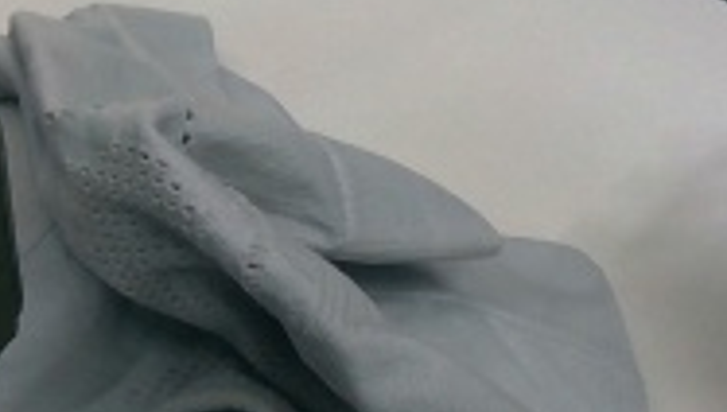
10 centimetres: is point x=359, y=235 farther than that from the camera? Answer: yep
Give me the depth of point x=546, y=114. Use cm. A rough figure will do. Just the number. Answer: 39
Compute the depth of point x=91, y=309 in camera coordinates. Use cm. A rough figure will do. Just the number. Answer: 22
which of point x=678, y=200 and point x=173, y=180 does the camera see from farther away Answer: point x=678, y=200
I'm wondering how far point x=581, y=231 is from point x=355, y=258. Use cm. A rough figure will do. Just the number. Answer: 15
